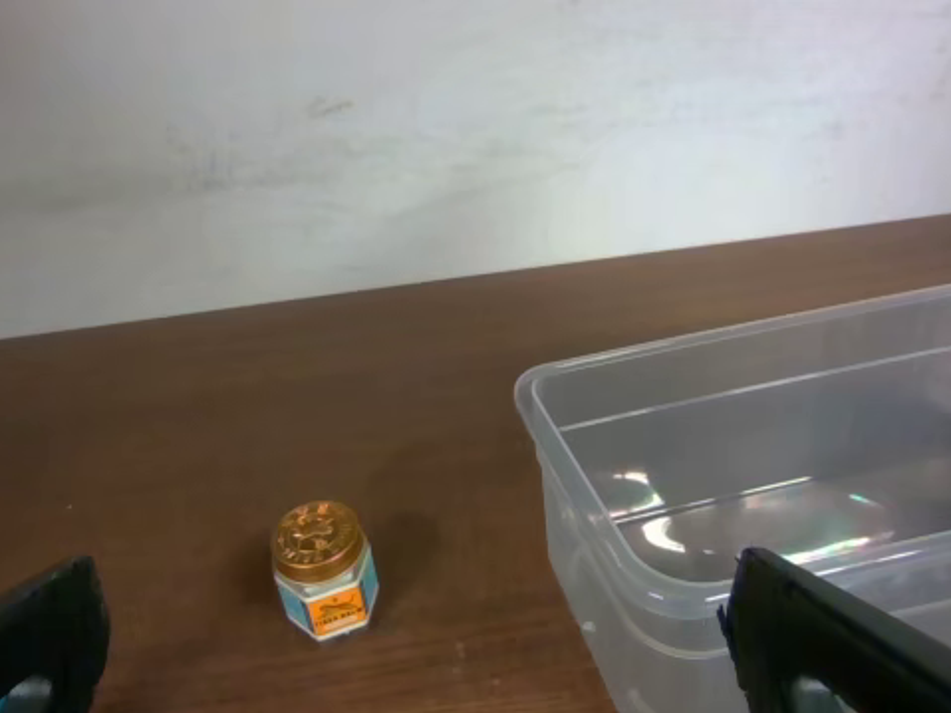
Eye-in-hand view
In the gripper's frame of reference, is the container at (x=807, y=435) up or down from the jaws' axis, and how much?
down by 4.1 inches
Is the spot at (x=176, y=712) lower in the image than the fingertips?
yes
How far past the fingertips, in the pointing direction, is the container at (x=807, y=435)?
approx. 8.0 inches
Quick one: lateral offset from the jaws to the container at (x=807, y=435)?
right by 7.7 inches
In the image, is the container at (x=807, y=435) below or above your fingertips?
above
